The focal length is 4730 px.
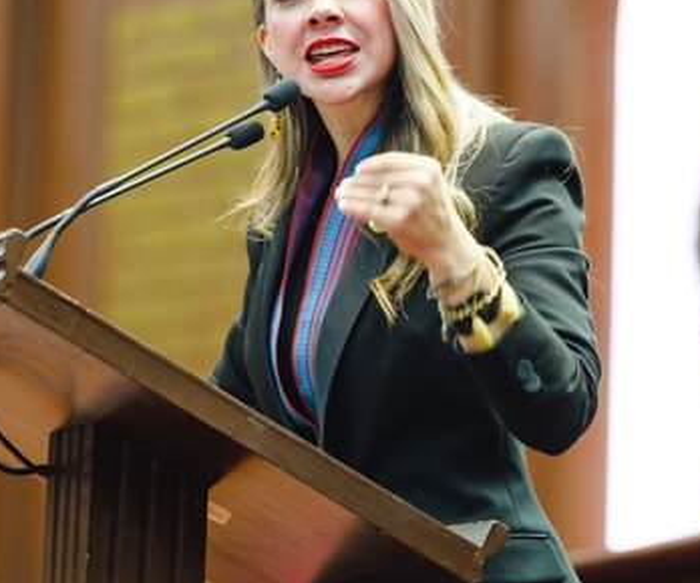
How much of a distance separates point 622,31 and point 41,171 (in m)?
2.00

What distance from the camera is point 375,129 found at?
405 centimetres

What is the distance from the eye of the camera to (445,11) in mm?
11057

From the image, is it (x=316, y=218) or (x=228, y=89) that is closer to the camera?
(x=316, y=218)

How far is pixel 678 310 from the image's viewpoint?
452 inches

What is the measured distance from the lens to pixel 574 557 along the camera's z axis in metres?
6.67

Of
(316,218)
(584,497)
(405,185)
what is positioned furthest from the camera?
(584,497)

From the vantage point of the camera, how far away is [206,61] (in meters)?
12.0

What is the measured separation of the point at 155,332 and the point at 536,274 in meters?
8.12

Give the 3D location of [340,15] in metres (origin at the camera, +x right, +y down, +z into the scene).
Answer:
(-0.01, -0.23, 4.00)

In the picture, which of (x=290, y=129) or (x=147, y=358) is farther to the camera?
(x=290, y=129)

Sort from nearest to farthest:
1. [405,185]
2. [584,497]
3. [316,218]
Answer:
1. [405,185]
2. [316,218]
3. [584,497]

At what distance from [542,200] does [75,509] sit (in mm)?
479

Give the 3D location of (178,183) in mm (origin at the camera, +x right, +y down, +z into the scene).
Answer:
(-436, -273, 12003)

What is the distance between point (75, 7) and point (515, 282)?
29.2 feet

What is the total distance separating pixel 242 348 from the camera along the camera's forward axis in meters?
4.21

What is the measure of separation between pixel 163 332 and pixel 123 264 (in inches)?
12.0

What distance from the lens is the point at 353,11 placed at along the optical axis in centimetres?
401

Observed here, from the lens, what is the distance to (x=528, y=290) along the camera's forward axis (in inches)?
147

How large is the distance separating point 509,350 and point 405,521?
0.15 metres

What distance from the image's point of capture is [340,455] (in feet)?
12.9

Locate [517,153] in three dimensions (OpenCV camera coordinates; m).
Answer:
(0.14, -0.11, 3.88)

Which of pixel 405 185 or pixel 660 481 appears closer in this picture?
pixel 405 185
